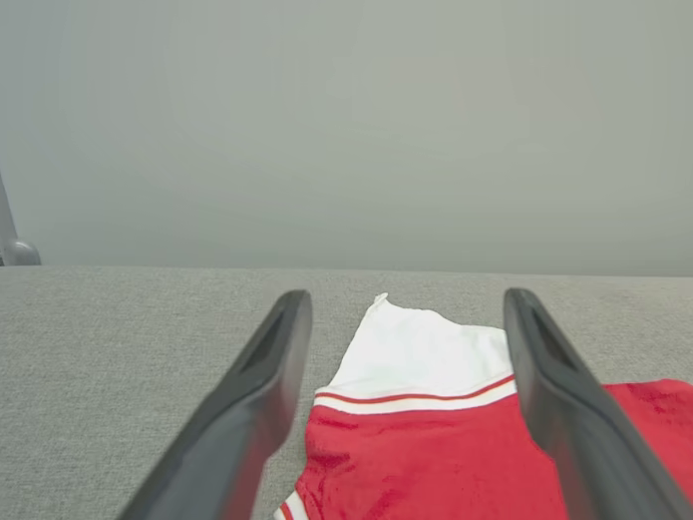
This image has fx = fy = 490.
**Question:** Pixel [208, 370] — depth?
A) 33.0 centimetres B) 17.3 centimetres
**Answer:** A

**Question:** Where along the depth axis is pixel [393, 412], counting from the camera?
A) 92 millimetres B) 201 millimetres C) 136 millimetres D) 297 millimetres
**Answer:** D

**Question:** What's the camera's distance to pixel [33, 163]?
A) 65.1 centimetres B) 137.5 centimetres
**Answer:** A

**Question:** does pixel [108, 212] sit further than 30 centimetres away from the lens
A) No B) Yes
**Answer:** B

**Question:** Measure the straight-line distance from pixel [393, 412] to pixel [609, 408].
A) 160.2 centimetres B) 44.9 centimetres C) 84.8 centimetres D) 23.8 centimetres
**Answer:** D

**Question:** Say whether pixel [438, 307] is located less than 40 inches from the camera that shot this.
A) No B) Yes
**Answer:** B

